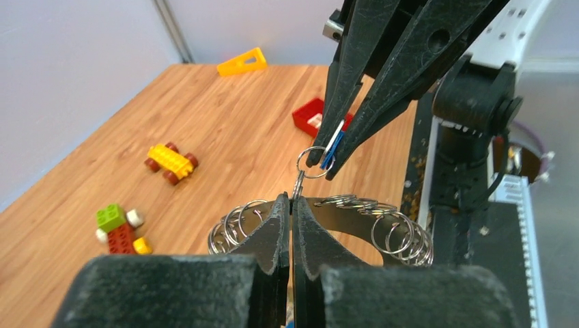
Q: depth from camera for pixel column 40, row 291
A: Roughly 41.9 cm.
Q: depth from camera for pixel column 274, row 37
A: Roughly 76.7 cm.
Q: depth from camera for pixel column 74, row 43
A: Roughly 63.8 cm.
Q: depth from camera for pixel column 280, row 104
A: Roughly 62.7 cm.
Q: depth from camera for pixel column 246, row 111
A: Roughly 63.6 cm.
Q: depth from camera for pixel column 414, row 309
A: Roughly 3.1 cm.
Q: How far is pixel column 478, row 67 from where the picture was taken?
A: Roughly 34.5 cm.
